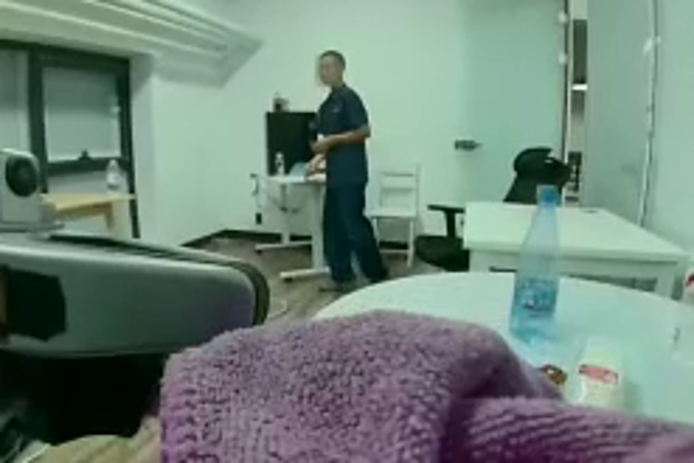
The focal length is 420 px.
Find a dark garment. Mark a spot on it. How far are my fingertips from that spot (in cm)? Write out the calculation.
Where the fingertips would meet: at (328, 441), depth ~ 10.7 cm
Dark garment: at (352, 248), depth ~ 297.7 cm
Ahead = object depth - fingertip depth = 297.7 - 10.7 = 287.0 cm
Right of the fingertips ~ -0.9 cm
Down from the fingertips ~ -2.3 cm
Straight-line distance = sqrt(ahead**2 + right**2 + down**2) = sqrt(287.0**2 + (-0.9)**2 + (-2.3)**2) = 287.0 cm
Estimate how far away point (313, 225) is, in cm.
350.5
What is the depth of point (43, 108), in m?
2.640
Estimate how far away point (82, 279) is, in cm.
10.3
